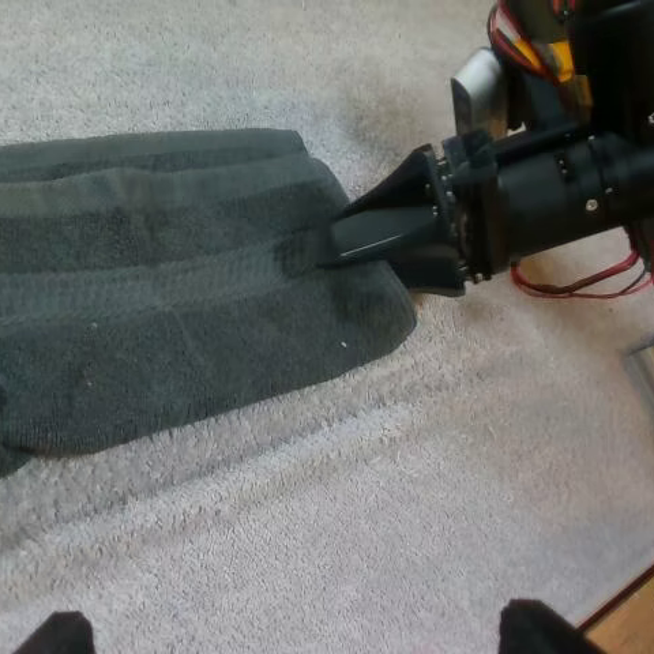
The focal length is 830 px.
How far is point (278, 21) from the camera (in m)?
0.42
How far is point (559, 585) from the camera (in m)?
0.40
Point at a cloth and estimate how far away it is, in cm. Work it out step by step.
Position in the image: (76, 296)
Edge pixels: (58, 143), (146, 434)
Size in the image = √((146 - 58)² + (434 - 143)²) = 304 px
Physical size ≈ 11.9 cm
Distance = focal length × physical size / size in the image = 830 × 11.9 / 304 = 32.5 cm
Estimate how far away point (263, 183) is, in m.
0.38
